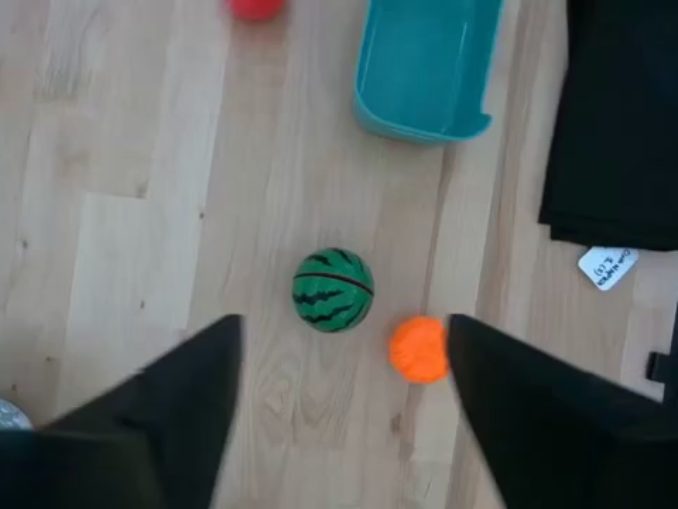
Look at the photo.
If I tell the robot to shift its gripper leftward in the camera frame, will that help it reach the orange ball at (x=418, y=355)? No
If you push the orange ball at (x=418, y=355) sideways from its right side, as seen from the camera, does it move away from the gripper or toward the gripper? Toward the gripper
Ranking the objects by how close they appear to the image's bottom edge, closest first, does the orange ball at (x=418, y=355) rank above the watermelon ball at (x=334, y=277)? Yes
